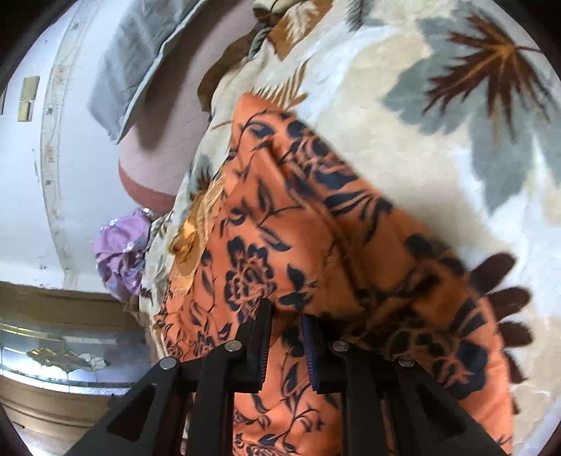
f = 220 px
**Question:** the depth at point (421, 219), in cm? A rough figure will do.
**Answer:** About 9 cm

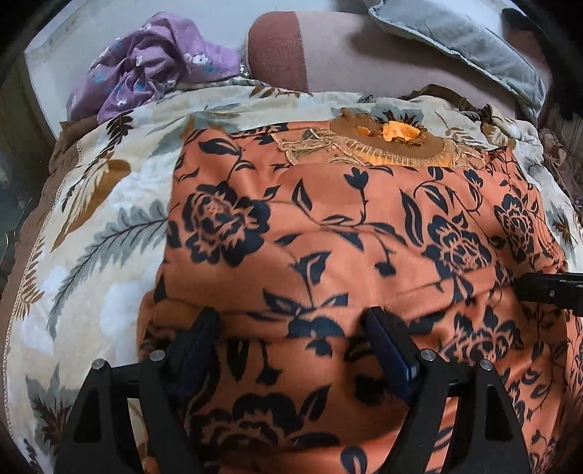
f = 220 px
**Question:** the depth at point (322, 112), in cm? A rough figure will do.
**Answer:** About 27 cm

